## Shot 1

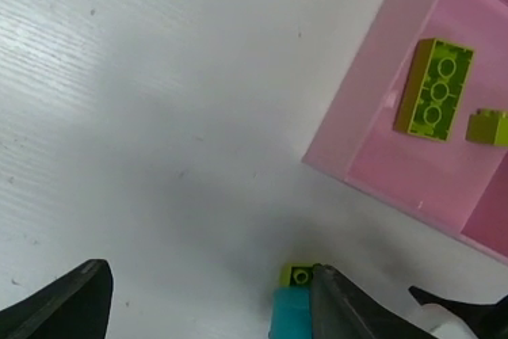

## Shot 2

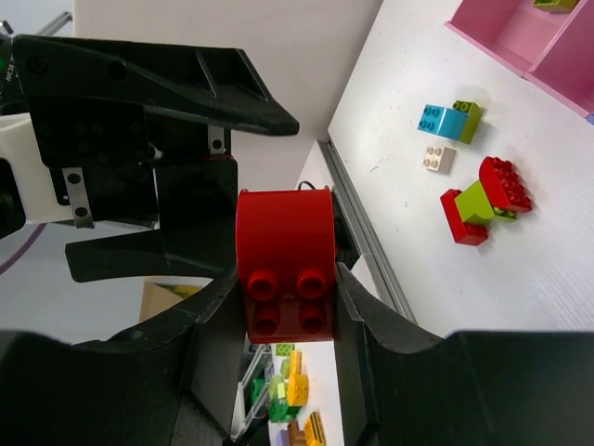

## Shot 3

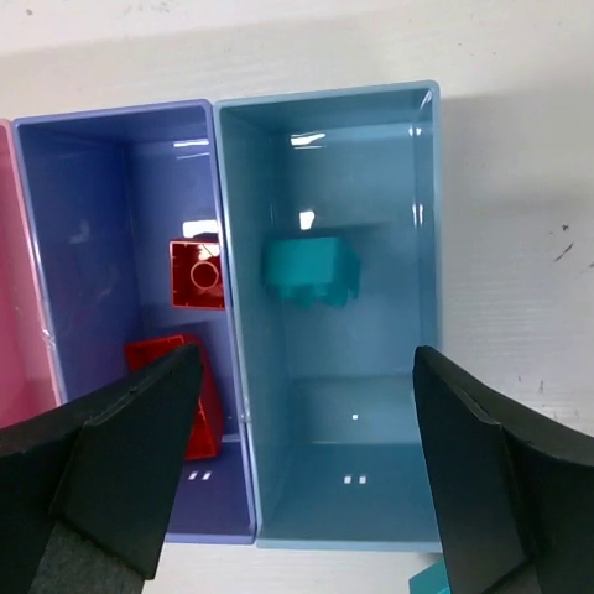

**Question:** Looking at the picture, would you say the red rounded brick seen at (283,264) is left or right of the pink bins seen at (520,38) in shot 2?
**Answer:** Left

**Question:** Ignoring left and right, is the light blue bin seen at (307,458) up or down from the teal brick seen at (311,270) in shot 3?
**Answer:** Down

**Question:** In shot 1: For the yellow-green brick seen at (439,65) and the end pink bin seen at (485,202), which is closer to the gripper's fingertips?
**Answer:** The yellow-green brick

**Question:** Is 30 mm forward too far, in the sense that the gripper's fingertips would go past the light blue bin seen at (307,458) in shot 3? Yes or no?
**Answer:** Yes

